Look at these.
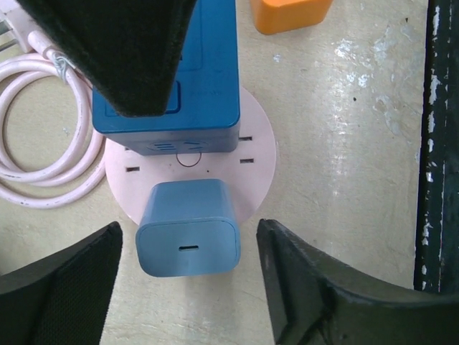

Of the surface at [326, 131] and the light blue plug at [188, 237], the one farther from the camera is the surface at [326, 131].
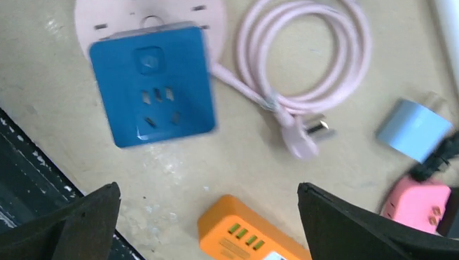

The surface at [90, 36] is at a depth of 19 cm.
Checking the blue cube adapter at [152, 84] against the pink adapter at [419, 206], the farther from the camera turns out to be the pink adapter.
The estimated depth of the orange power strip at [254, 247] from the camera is 28 cm.
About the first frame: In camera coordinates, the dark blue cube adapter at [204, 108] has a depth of 12 cm.
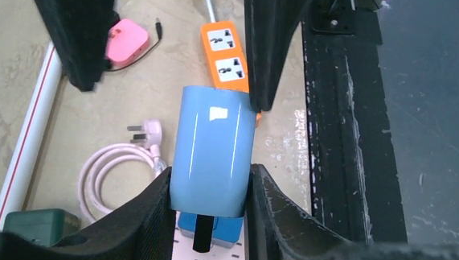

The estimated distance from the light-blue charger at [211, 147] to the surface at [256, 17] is 4 cm.
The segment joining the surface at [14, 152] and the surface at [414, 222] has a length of 48 cm.
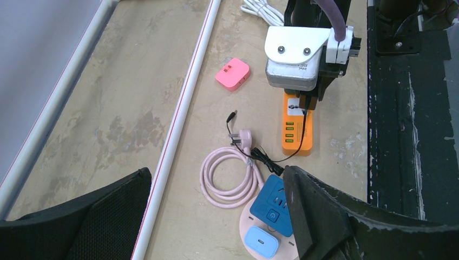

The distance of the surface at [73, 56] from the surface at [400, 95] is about 78 cm.
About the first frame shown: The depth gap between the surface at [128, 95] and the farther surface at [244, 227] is 13 cm.
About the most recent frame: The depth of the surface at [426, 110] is 37 cm.
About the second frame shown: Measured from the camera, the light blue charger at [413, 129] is 26 cm away.
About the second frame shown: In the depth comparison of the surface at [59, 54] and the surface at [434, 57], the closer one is the surface at [59, 54].
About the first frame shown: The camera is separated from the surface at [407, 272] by 20 cm.
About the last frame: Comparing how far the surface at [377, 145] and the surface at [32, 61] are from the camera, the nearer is the surface at [377, 145].
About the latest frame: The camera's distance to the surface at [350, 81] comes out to 43 cm.
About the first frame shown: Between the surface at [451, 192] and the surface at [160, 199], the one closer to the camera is the surface at [160, 199].
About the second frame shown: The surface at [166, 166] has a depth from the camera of 27 cm.
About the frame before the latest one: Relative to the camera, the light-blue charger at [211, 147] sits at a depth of 11 cm.
